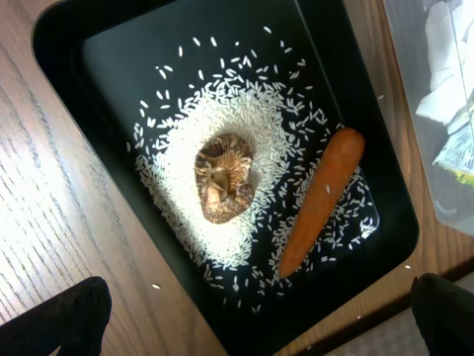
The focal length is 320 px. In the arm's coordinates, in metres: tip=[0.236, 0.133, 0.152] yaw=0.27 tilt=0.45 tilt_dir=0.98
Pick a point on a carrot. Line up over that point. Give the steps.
Carrot: pixel (337, 164)
Where the gripper would land: (188, 189)
Error right in the image: about 0.112 m
Error up in the image: about 0.018 m
Image right, in the arm's axes = (cos(yaw), sin(yaw)) = (cos(0.27), sin(0.27)) = (0.964, 0.267)
Image up, in the arm's axes = (-sin(yaw), cos(yaw)) = (-0.267, 0.964)
Move = error right * image right + error up * image up = 0.112 * (0.964, 0.267) + 0.018 * (-0.267, 0.964) = (0.103, 0.047) m
Goal = tip + move = (0.236, 0.133) + (0.103, 0.047) = (0.339, 0.180) m
Distance to move = sqrt(0.103^2 + 0.047^2) = 0.113 m
Already lined up (within 0.02 m)? 0.113 >= 0.02, so no
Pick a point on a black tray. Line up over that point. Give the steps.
Black tray: pixel (311, 23)
Where the gripper would land: (188, 189)
Error right in the image: about 0.095 m
Error up in the image: about 0.126 m
Image right, in the arm's axes = (cos(yaw), sin(yaw)) = (cos(0.27), sin(0.27)) = (0.964, 0.267)
Image up, in the arm's axes = (-sin(yaw), cos(yaw)) = (-0.267, 0.964)
Move = error right * image right + error up * image up = 0.095 * (0.964, 0.267) + 0.126 * (-0.267, 0.964) = (0.058, 0.147) m
Goal = tip + move = (0.236, 0.133) + (0.058, 0.147) = (0.294, 0.280) m
Distance to move = sqrt(0.058^2 + 0.147^2) = 0.158 m
Already lined up (within 0.02 m)? 0.158 >= 0.02, so no
